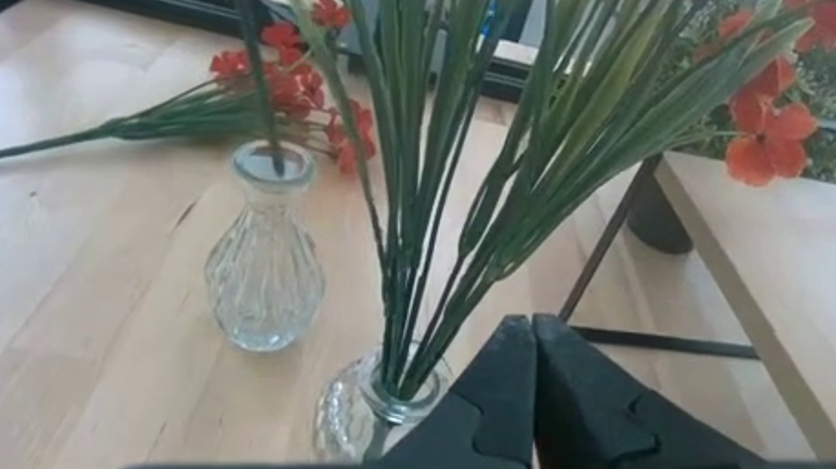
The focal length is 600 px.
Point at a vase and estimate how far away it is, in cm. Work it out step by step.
Position in the image: (265, 278)
Endpoints: (212, 250), (311, 242)
Span in pixels = sqrt((311 - 212)**2 + (250 - 242)**2) = 99 px
Physical span ~ 5.0 cm
Distance from the camera = focal length * physical span / span in pixels = 600 * 5.0 / 99 = 30.3 cm
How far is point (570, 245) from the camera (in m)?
0.48
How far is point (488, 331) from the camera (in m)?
0.38
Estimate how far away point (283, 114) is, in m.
0.47
